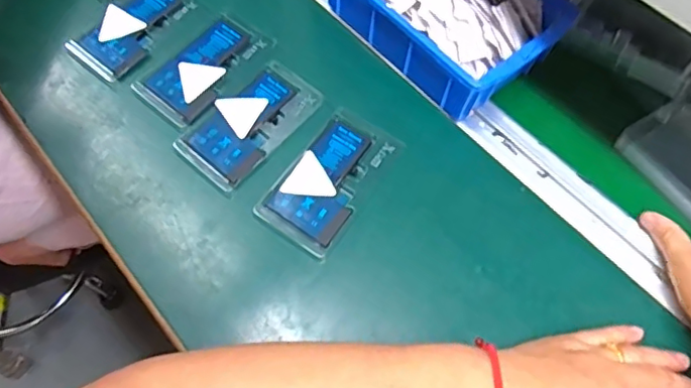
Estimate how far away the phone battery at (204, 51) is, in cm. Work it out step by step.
Endpoints: (157, 110), (244, 29)
Physical size: about 11.1 cm
Size in pixels = sqrt((244 - 157)^2 + (110 - 29)^2) = 119 px
Focal length: about 580 px
Distance = focal length * physical size / size in pixels = 580 * 11.1 / 119 = 54.1 cm
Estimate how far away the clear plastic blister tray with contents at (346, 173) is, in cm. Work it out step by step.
Endpoints: (366, 124), (288, 239)
Physical size: about 11.7 cm
Size in pixels = sqrt((366 - 288)^2 + (239 - 124)^2) = 139 px
Distance = focal length * physical size / size in pixels = 580 * 11.7 / 139 = 48.8 cm
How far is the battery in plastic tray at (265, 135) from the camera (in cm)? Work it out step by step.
Endpoints: (199, 170), (294, 78)
Physical size: about 11.8 cm
Size in pixels = sqrt((294 - 199)^2 + (170 - 78)^2) = 132 px
Distance = focal length * physical size / size in pixels = 580 * 11.8 / 132 = 51.8 cm
